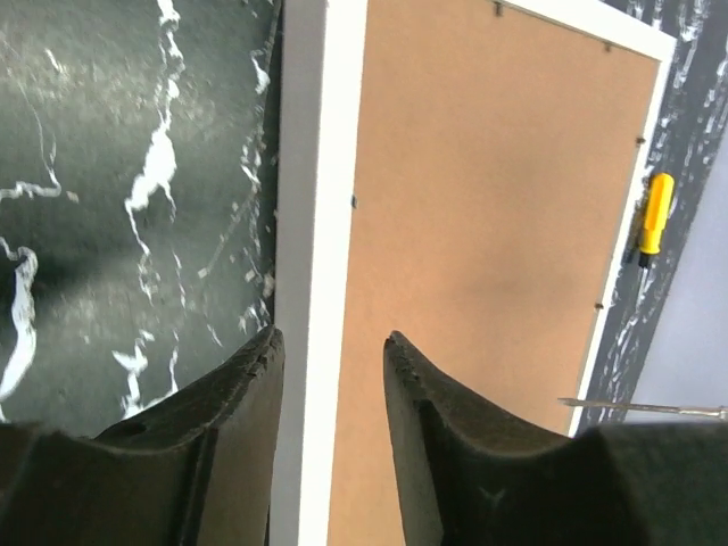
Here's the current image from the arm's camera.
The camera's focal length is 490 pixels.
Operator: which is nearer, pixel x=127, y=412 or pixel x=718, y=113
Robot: pixel x=127, y=412
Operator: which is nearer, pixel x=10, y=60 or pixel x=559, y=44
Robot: pixel x=10, y=60
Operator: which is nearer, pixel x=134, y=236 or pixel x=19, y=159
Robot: pixel x=19, y=159
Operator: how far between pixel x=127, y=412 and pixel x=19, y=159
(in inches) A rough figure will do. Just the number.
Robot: 4
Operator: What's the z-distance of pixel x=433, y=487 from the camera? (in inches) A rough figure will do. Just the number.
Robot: 3
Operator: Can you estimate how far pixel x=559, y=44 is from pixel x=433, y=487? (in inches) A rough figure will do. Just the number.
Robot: 11
